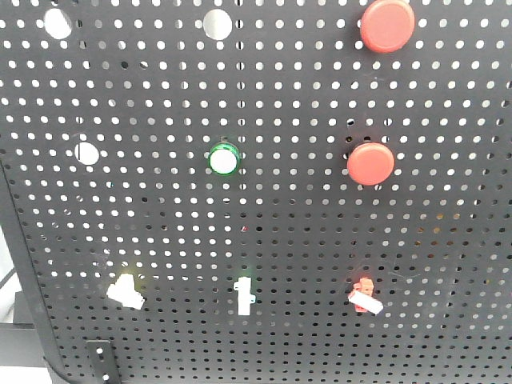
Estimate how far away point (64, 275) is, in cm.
43.1
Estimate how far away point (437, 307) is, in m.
0.431
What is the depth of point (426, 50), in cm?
31.5
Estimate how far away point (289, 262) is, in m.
0.408
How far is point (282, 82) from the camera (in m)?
0.327
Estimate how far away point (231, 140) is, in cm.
35.1
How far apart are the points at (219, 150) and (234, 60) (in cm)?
7.6
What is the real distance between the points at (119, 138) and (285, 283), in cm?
22.2
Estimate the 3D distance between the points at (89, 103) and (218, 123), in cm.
11.3
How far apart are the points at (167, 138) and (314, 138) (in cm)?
13.0
